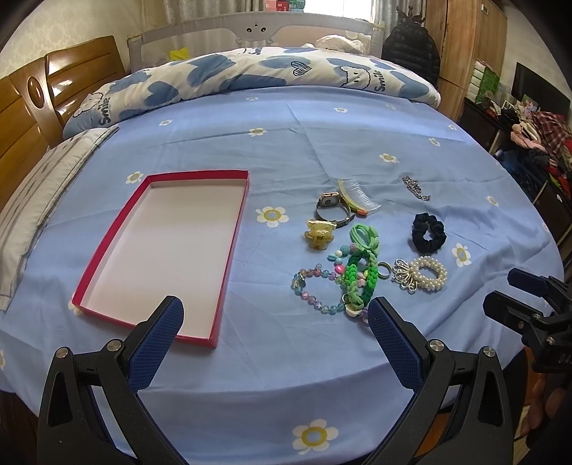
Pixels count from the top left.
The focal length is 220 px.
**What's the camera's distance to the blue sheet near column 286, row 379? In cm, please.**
Roughly 17.9 cm from the viewpoint.

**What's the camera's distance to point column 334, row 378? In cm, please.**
Roughly 17.7 cm from the viewpoint.

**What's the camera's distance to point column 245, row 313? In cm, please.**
Roughly 23.0 cm from the viewpoint.

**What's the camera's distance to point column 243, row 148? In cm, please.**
Roughly 46.5 cm from the viewpoint.

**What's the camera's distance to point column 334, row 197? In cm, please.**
Roughly 34.4 cm from the viewpoint.

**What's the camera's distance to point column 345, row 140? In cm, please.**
Roughly 49.6 cm from the viewpoint.

